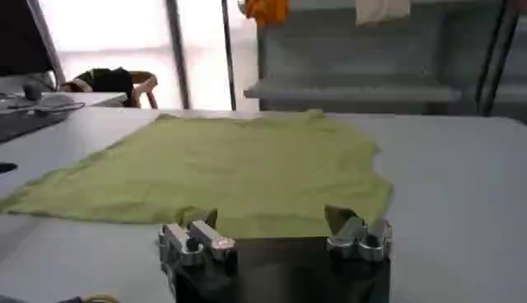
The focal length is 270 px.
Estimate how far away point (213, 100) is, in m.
2.004
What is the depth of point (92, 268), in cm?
26.7
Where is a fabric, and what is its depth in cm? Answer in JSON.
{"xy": [264, 170], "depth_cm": 43.2}
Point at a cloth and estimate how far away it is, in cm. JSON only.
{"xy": [266, 12], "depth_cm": 110.0}
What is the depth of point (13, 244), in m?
0.304
